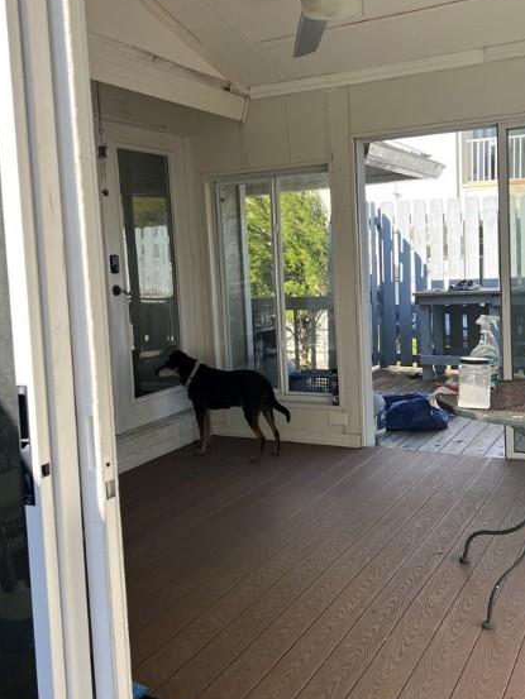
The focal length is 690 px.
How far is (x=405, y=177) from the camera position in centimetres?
762

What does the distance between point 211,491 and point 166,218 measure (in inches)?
83.8

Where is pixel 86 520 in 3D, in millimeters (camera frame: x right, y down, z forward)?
(-338, 328, 1348)

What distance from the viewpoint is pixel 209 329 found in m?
5.47

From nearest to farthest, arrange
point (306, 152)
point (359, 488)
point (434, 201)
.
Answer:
point (359, 488), point (306, 152), point (434, 201)

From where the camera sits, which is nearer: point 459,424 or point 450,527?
point 450,527

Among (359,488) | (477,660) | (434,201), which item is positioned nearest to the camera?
(477,660)

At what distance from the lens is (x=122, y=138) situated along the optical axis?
471cm

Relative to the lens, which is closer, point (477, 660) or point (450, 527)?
point (477, 660)

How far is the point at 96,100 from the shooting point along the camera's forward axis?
441 cm

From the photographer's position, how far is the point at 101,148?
14.7ft

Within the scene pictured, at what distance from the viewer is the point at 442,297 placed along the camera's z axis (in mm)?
7086

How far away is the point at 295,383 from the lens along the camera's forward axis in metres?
5.25

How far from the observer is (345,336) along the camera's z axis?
4861 mm

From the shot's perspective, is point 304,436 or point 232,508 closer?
point 232,508

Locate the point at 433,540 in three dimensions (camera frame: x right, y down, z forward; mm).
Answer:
(820, 914, 3311)

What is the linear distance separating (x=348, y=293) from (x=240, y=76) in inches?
66.4

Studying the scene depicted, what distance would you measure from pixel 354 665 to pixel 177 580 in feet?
3.17

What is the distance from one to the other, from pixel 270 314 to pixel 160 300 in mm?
843

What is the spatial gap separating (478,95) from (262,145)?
156 centimetres

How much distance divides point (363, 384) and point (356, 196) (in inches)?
51.9

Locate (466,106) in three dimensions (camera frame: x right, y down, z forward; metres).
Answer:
(1.29, -1.54, 4.27)

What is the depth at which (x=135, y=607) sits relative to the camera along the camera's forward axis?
2838 mm
